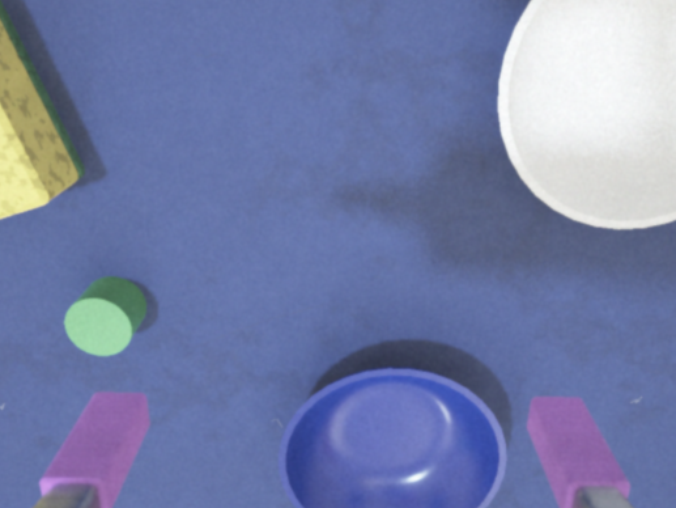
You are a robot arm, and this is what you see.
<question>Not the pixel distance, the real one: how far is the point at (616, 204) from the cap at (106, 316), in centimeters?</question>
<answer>My estimate is 20.0 cm.</answer>
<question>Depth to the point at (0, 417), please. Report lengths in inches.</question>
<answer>Depth: 11.8 in.</answer>
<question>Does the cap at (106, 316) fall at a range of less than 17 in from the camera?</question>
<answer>yes</answer>
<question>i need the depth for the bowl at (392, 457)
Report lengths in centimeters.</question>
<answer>That's 29.8 cm.</answer>
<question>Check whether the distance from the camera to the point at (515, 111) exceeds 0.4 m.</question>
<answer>no</answer>
